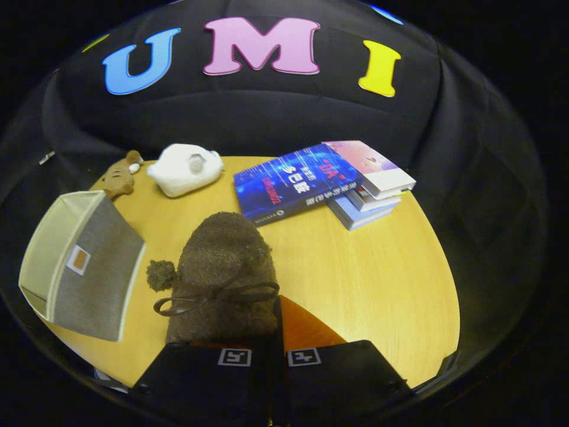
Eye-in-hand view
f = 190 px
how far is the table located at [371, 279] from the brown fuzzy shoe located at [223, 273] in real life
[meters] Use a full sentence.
The straight-line distance between the brown fuzzy shoe located at [223, 273] and the table located at [371, 279] is 0.309 meters.
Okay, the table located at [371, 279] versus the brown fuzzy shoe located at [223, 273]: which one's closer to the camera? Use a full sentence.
Measured from the camera, the closer of the table located at [371, 279] and the brown fuzzy shoe located at [223, 273] is the brown fuzzy shoe.
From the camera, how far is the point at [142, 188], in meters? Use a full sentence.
In this image, the depth of the point at [142, 188] is roughly 0.485 meters.
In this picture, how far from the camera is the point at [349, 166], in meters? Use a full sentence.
The z-distance from the camera to the point at [349, 166] is 0.420 meters.
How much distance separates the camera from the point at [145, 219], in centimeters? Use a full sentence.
The distance between the lens and the point at [145, 219] is 39.7 centimeters.
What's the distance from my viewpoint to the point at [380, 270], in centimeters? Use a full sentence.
The camera is separated from the point at [380, 270] by 33.9 centimeters.
